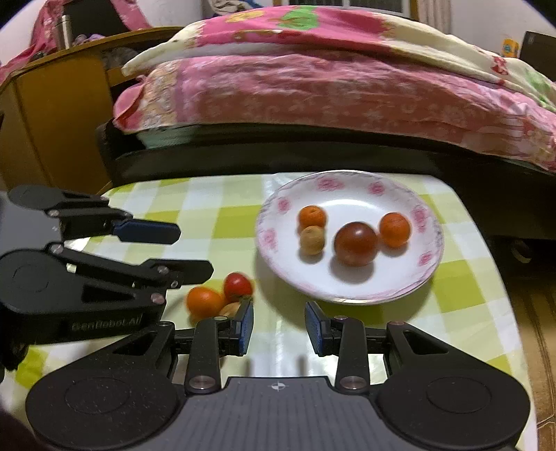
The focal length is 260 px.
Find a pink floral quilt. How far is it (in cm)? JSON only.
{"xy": [325, 88], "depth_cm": 28.3}
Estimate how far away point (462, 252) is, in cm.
22.9
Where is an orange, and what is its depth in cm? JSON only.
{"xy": [394, 229], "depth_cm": 22.7}
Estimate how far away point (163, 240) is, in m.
0.188
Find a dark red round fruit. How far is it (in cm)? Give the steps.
Location: (356, 240)
Edges: (355, 222), (355, 266)
Span in the image = 266 − 222 = 44 px
Physical span ≈ 3.8 cm
Distance = focal length × physical span ÷ span in the image = 260 × 3.8 ÷ 44 = 22.5 cm
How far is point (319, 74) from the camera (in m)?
0.278
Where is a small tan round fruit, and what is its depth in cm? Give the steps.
Location: (311, 238)
Edges: (312, 226), (312, 255)
Span in the image = 255 − 226 = 29 px
Physical span ≈ 2.7 cm
Distance = focal length × physical span ÷ span in the image = 260 × 2.7 ÷ 29 = 24.2 cm
